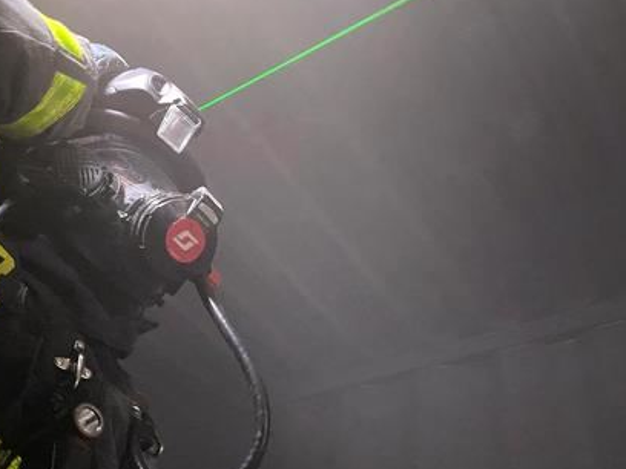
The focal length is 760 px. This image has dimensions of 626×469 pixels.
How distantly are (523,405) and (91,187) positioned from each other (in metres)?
1.98

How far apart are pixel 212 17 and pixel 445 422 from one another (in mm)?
1725

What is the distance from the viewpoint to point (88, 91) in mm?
1165

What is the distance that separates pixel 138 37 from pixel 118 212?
101 cm

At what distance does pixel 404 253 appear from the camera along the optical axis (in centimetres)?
275

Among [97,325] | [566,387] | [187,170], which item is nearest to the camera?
[97,325]

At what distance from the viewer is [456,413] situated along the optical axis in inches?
113

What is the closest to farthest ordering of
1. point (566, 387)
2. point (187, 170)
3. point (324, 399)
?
point (187, 170) → point (566, 387) → point (324, 399)

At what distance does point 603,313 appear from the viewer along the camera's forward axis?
108 inches

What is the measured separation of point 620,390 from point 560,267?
472 mm

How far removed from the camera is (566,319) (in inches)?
111

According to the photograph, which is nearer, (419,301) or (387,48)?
(387,48)

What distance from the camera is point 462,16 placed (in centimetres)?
205

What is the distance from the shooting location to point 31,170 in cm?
125

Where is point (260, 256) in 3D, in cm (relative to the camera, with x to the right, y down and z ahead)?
(-20, 8, 281)

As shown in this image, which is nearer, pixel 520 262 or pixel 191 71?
pixel 191 71

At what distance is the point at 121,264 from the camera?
126cm

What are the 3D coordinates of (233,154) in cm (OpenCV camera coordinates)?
(-26, -26, 247)

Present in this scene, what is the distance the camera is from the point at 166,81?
5.11ft

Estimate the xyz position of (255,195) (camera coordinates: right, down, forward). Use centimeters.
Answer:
(-20, -13, 259)

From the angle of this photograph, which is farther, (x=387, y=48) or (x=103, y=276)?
(x=387, y=48)

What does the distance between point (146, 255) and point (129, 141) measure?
1.05 ft

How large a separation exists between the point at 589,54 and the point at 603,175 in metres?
0.48
